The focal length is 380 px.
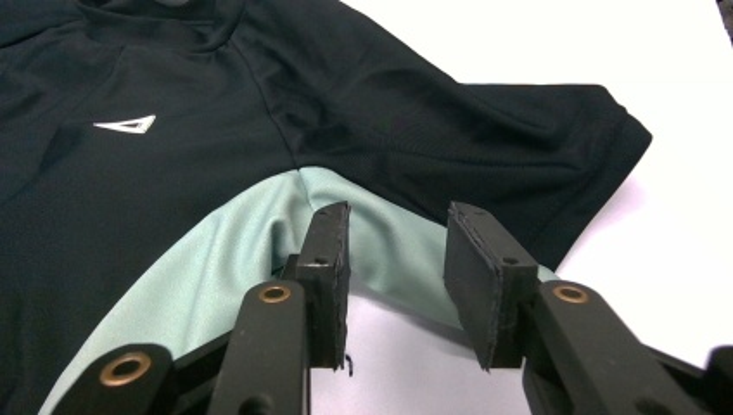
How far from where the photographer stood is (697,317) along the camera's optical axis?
0.377ft

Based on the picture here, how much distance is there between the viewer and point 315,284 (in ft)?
0.231

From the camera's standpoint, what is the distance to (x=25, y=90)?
192mm

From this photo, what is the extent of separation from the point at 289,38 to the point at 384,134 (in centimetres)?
8.1

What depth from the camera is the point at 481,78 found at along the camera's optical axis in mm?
181

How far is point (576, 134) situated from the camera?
128mm

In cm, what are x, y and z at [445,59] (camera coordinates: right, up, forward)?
(4.0, 7.5, 19.1)

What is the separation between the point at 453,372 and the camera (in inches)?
4.33

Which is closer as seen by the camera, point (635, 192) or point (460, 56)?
point (635, 192)

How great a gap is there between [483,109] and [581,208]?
1.90 inches

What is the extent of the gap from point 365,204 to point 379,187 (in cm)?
2.1

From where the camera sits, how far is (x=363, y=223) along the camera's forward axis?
0.360 feet

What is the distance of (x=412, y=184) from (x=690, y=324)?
0.095 metres

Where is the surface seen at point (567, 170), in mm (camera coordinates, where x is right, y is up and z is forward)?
(65, 12, 121)

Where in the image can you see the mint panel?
(242, 251)

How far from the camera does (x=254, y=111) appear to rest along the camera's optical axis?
169mm

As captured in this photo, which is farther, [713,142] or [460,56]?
[460,56]
